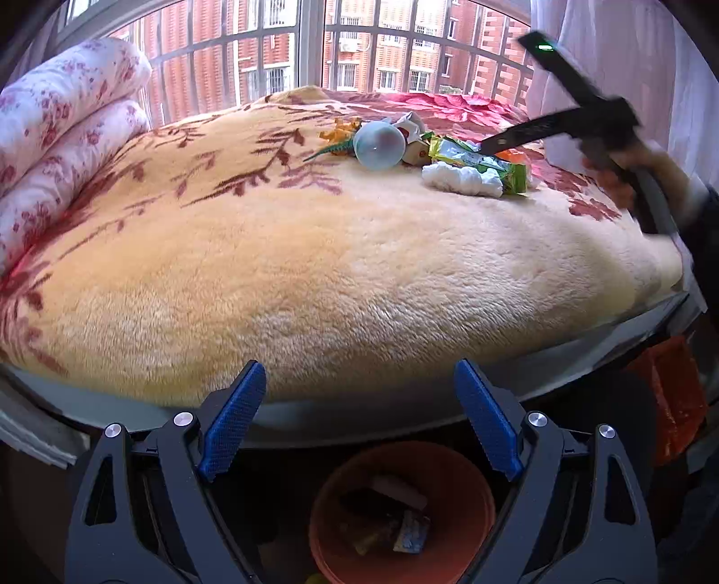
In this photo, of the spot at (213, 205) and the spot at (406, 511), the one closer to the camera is the spot at (213, 205).
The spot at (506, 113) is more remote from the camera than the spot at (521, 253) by 43 cm.
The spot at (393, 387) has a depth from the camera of 16 cm.
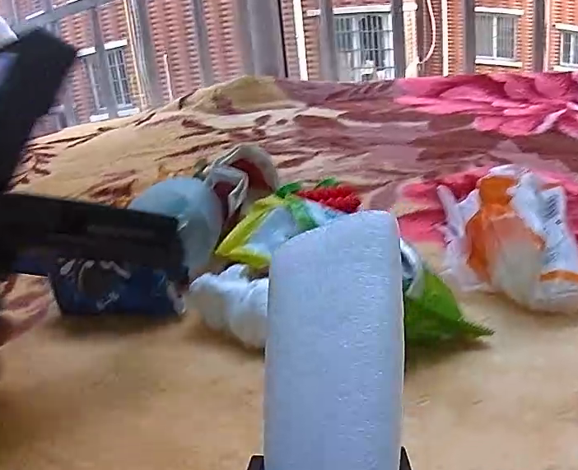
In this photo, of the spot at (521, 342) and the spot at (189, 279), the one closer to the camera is the spot at (521, 342).
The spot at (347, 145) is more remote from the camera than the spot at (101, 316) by 22 cm.
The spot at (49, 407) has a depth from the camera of 19 cm.
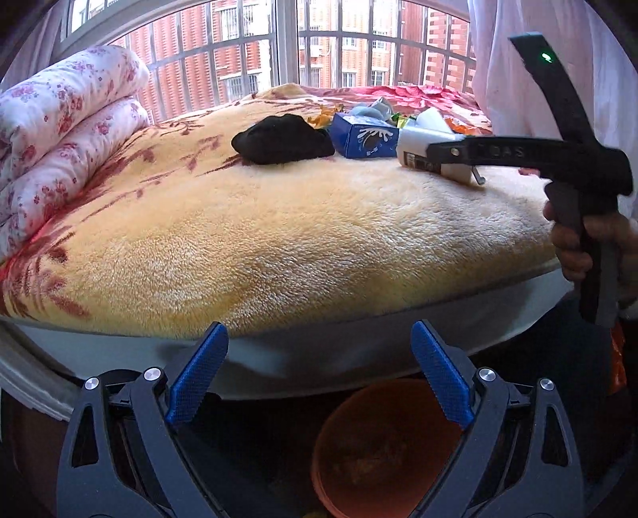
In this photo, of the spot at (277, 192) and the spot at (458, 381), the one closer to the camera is the spot at (458, 381).
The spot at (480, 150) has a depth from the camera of 18 cm.
